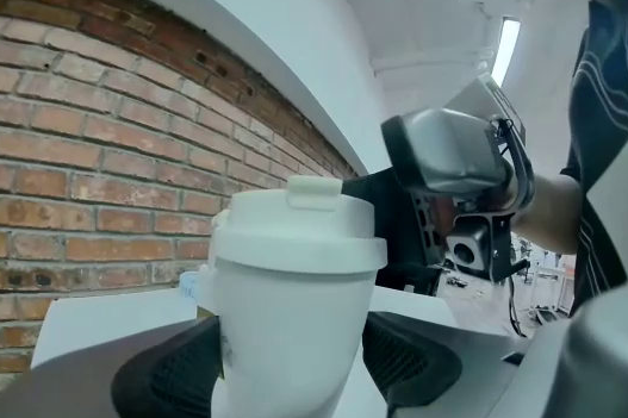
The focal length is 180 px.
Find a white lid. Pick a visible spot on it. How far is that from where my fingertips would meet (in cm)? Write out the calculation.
Where the fingertips would meet: at (302, 313), depth: about 11.0 cm
White lid: at (304, 228), depth: about 5.8 cm
Forward = object depth - fingertip depth = 5.8 - 11.0 = -5.2 cm
Right of the fingertips: about -0.3 cm
Down from the fingertips: about -5.4 cm
Distance = sqrt(forward^2 + right^2 + down^2) = sqrt((-5.2)^2 + (-0.3)^2 + (-5.4)^2) = 7.5 cm
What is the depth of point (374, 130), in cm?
142.4
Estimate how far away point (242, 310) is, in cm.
6.5
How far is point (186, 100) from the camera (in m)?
0.354
